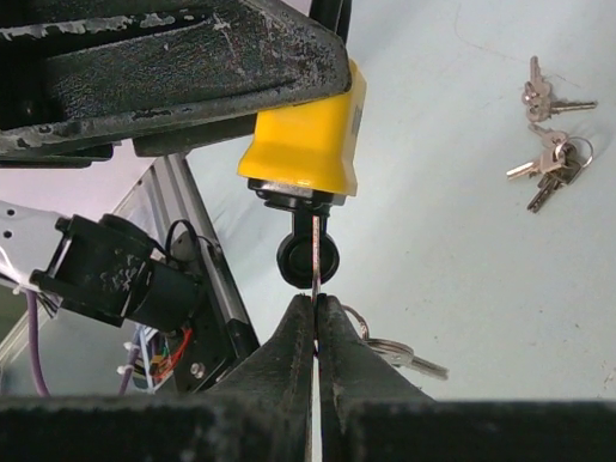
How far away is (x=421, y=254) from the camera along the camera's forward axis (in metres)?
0.369

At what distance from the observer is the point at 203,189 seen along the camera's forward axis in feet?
2.062

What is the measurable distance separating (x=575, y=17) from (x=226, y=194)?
0.377 metres

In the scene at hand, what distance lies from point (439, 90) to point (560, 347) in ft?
0.781

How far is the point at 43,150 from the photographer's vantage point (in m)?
0.117

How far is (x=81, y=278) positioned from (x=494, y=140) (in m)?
0.342

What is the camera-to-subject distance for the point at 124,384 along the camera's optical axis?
0.538 metres

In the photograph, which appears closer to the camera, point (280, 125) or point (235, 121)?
point (280, 125)

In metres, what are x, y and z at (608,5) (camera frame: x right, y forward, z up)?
(0.208, 0.354, 0.156)

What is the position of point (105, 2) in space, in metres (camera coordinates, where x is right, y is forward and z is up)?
(-0.046, 0.118, 0.052)

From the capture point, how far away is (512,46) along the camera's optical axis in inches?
15.61

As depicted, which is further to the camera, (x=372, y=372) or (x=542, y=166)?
(x=542, y=166)

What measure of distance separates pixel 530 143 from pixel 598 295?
0.390ft

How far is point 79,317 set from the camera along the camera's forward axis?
0.709 meters

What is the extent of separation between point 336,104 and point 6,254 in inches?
14.77

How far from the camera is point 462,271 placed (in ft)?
1.116

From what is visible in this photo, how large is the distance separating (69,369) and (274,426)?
2.329 ft

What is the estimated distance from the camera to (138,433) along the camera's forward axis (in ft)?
0.109

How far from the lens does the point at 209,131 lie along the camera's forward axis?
0.559 feet

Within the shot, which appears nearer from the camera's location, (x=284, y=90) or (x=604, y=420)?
(x=604, y=420)

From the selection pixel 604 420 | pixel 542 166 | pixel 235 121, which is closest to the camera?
pixel 604 420

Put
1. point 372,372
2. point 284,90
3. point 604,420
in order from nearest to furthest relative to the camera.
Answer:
point 604,420 → point 372,372 → point 284,90

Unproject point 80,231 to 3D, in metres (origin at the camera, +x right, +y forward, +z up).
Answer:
(-0.189, 0.430, -0.001)
